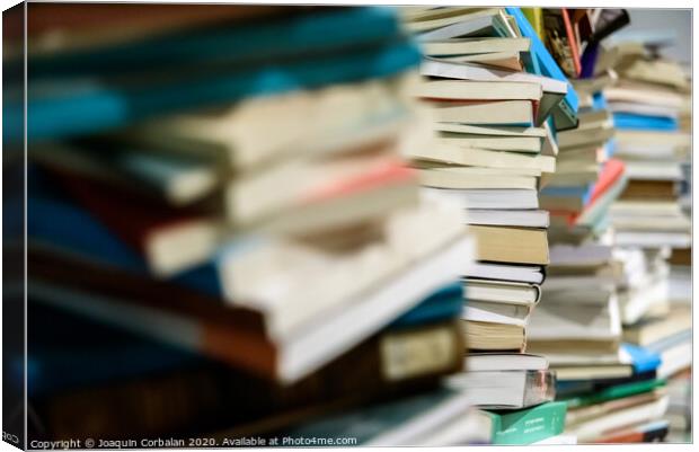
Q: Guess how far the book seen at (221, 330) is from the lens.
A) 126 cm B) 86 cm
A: B
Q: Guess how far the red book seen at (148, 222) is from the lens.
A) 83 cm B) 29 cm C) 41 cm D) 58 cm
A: A
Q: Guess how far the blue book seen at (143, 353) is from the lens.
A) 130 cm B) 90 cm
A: B
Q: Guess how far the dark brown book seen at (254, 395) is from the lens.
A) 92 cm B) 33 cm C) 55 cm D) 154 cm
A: A
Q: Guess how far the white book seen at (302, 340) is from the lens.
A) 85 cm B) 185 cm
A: A
